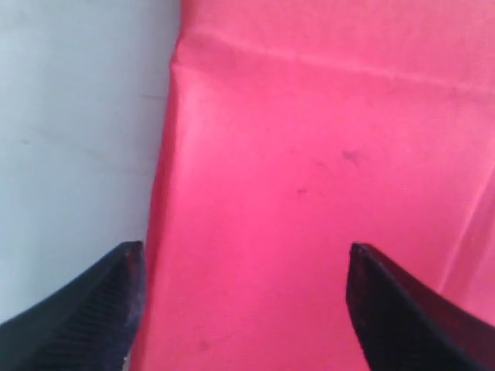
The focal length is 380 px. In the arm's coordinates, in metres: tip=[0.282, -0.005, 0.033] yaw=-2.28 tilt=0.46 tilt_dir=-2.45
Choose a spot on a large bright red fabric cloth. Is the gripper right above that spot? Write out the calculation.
Large bright red fabric cloth: pixel (309, 154)
Spot straight below the gripper: (201, 202)
Offset right in the image ≈ 0.053 m
Offset up in the image ≈ 0.012 m
Image right, in the arm's axes = (cos(yaw), sin(yaw)) = (cos(-2.28), sin(-2.28)) = (-0.651, -0.759)
Image up, in the arm's axes = (-sin(yaw), cos(yaw)) = (0.759, -0.651)
Move = offset right * image right + offset up * image up = 0.053 * (-0.651, -0.759) + 0.012 * (0.759, -0.651) = (-0.025, -0.048) m
Target = tip + move = (0.282, -0.005) + (-0.025, -0.048) = (0.257, -0.053) m
Length of the move = sqrt((-0.025)^2 + (-0.048)^2) = 0.054 m
Lined up (within 0.02 m)? 0.054 >= 0.02, so no
